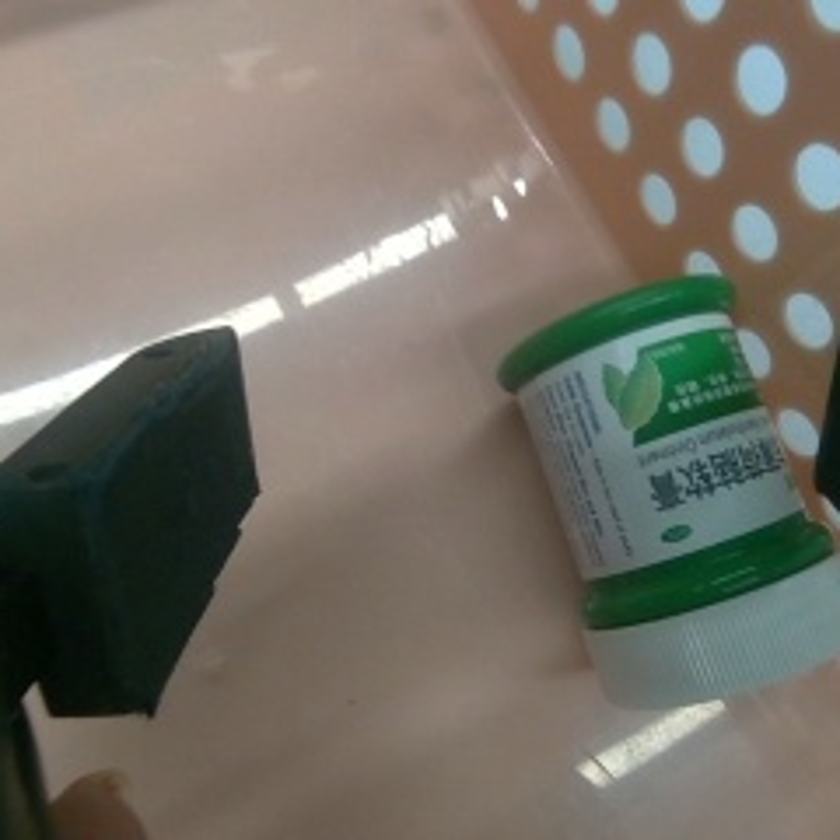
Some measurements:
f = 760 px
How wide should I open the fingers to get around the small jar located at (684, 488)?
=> 3.2 centimeters
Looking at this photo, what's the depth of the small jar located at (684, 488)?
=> 10.2 centimeters
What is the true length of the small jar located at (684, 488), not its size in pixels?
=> 5.5 centimeters
